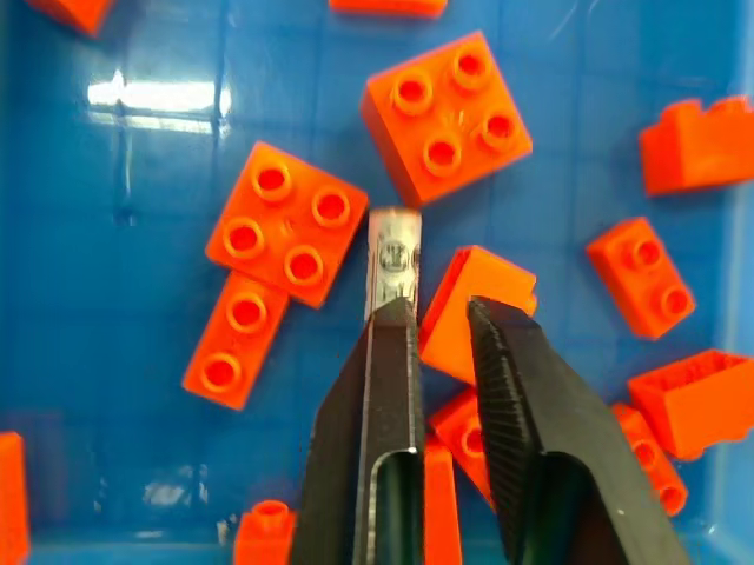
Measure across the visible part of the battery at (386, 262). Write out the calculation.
True size ~ 1.3 cm
Edge pixels: (369, 262), (418, 264)
Size in the image = sqrt((418 - 369)**2 + (264 - 262)**2) = 49 px
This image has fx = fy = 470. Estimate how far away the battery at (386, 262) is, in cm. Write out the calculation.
Distance = focal length * true size / size in the image = 470 * 1.3 / 49 = 12.5 cm
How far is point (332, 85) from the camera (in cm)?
13.2
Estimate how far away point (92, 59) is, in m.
0.12
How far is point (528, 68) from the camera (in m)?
0.14
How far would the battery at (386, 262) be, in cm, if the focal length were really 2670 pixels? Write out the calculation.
Distance = focal length * true size / size in the image = 2670 * 1.3 / 49 = 70.8 cm
